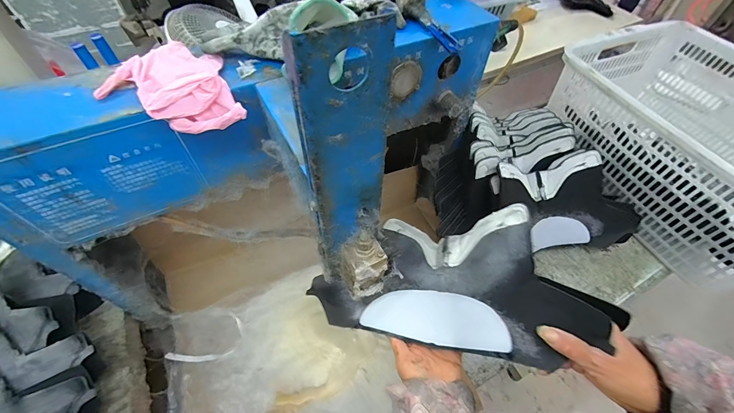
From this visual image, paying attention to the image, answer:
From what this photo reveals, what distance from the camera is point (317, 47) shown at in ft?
0.529

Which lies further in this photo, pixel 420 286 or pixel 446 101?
pixel 446 101

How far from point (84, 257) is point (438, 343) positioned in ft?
1.566

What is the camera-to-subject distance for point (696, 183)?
550 millimetres

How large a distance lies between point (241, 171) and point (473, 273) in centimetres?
34.4

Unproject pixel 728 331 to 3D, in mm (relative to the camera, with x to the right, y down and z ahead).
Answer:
(1511, 524, 1339)

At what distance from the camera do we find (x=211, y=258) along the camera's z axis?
687 mm

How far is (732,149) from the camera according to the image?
76.0 cm

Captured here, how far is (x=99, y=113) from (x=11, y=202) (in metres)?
0.131

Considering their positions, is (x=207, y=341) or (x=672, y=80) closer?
(x=207, y=341)

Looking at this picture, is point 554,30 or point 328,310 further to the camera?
point 554,30

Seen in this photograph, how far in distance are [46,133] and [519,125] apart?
2.477 feet

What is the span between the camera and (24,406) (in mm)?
411

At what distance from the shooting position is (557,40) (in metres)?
1.116

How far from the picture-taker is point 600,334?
30.6 centimetres

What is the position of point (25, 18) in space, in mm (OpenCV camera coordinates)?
(-1823, -1004, 1709)

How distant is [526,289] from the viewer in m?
0.367

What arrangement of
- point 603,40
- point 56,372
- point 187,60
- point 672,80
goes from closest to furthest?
point 187,60 → point 56,372 → point 603,40 → point 672,80

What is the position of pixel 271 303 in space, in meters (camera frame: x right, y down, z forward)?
(-0.193, 0.197, 0.651)

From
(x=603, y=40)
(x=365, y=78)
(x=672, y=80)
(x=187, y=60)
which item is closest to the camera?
(x=365, y=78)

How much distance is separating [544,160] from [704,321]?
1.490 m

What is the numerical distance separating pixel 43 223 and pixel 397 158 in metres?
0.599

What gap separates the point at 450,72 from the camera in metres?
0.503
